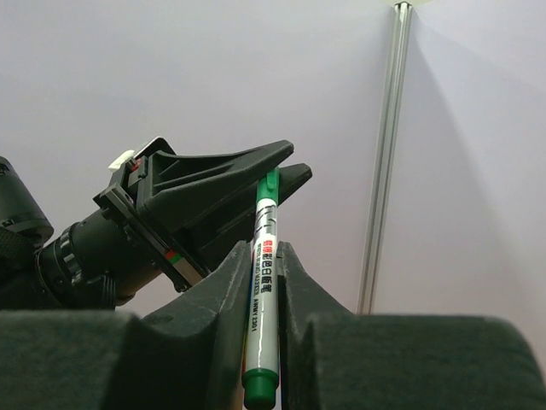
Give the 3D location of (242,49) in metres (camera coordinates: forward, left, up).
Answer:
(0.697, 0.057, 0.295)

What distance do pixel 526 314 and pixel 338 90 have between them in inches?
21.69

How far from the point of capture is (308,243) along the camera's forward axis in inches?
32.00

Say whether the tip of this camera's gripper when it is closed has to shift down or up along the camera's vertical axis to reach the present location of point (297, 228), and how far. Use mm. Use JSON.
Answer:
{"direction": "down", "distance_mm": 32}

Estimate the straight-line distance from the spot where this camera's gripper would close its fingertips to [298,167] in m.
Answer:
0.070

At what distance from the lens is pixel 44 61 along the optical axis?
643mm

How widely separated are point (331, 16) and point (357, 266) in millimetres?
566

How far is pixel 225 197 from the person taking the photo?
18.9 cm

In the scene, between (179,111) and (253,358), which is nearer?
(253,358)

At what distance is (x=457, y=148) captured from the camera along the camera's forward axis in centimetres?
74.8

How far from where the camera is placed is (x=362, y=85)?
0.778 metres

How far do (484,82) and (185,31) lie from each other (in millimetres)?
580

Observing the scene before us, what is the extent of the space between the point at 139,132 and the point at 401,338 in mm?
704

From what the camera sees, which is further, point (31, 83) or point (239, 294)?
point (31, 83)

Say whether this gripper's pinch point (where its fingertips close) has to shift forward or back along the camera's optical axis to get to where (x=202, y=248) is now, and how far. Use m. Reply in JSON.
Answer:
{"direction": "forward", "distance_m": 0.052}

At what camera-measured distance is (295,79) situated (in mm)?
730

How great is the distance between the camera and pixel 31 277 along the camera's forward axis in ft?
0.694

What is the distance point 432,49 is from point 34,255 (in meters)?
0.841

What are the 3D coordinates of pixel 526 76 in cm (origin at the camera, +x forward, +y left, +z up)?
(64.3, -45.6, 23.1)

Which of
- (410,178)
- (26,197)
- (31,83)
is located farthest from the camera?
(410,178)

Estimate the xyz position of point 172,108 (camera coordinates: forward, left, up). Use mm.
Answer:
(681, 185, 179)

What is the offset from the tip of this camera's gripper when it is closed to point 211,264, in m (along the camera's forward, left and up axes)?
(0.056, 0.031, -0.014)

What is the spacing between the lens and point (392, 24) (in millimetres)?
765

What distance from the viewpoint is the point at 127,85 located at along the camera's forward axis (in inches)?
26.04

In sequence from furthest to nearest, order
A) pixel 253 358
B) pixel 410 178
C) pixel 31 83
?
1. pixel 410 178
2. pixel 31 83
3. pixel 253 358

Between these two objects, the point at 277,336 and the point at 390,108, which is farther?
the point at 390,108

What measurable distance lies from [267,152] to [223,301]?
0.121 meters
